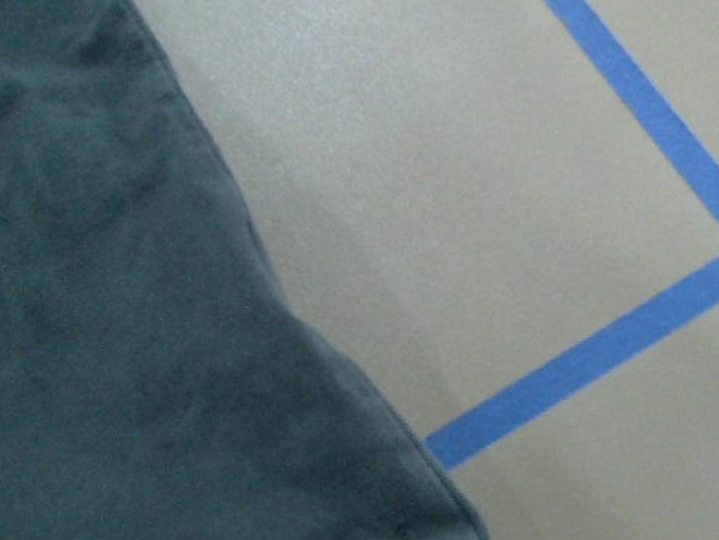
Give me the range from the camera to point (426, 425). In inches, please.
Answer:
6.7 in
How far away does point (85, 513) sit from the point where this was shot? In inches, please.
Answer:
6.5 in
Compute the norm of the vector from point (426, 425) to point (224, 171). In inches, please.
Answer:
3.4 in
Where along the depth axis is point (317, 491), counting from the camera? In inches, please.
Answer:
6.3 in
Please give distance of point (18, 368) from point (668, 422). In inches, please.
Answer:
6.4 in
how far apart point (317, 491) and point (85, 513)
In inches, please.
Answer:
2.2 in
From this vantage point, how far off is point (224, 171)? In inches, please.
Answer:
7.4 in
